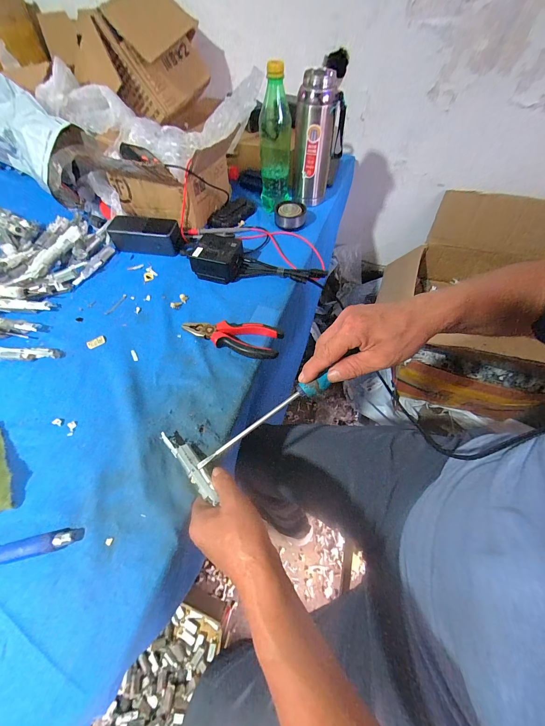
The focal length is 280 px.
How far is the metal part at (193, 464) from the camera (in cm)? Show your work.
Edges: (163, 432), (213, 506)
Physical size ~ 10.6 cm
Apparent size = sqrt((213 - 163)**2 + (506 - 432)**2) = 89 px
Depth = focal length * physical size / apparent size = 280 * 10.6 / 89 = 33.3 cm
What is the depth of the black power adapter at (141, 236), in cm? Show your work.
Edges: (107, 232), (183, 239)
Physical size ~ 15.2 cm
Apparent size = sqrt((183 - 107)**2 + (239 - 232)**2) = 76 px
Depth = focal length * physical size / apparent size = 280 * 15.2 / 76 = 56.0 cm
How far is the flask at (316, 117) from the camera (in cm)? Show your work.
Edges: (329, 54), (318, 204)
Physical size ~ 31.9 cm
Apparent size = sqrt((329 - 318)**2 + (204 - 54)**2) = 150 px
Depth = focal length * physical size / apparent size = 280 * 31.9 / 150 = 59.5 cm
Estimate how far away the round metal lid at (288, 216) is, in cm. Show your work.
Edges: (274, 216), (306, 216)
Physical size ~ 6.9 cm
Apparent size = 306 - 274 = 32 px
Depth = focal length * physical size / apparent size = 280 * 6.9 / 32 = 60.4 cm
